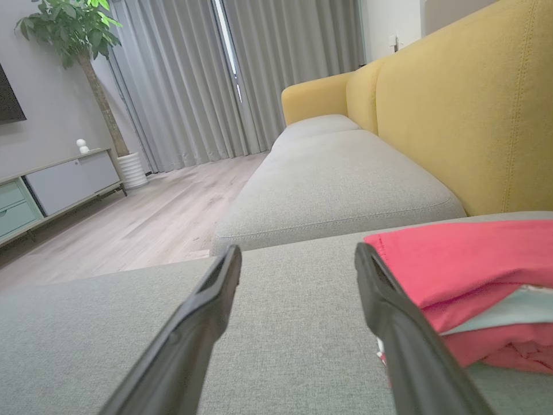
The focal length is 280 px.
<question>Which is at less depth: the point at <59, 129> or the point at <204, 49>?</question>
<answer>the point at <59, 129></answer>
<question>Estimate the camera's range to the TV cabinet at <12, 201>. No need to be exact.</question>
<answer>6 ft</answer>
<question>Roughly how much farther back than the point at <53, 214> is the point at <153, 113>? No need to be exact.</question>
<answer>5 ft</answer>
